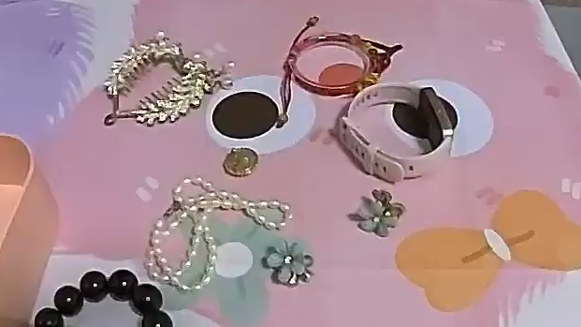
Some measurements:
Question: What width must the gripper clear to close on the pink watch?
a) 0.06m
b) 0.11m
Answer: a) 0.06m

